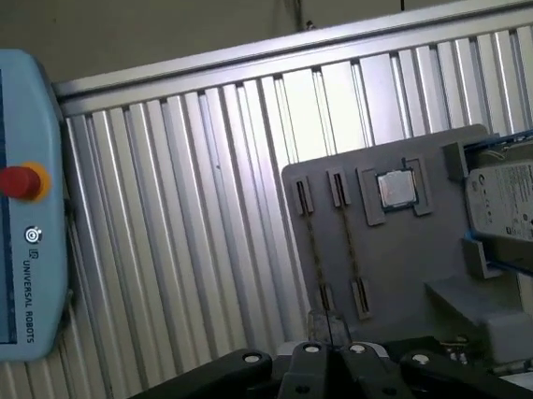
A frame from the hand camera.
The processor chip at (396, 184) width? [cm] 3.3 centimeters
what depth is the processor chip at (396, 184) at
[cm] 35.1 centimeters
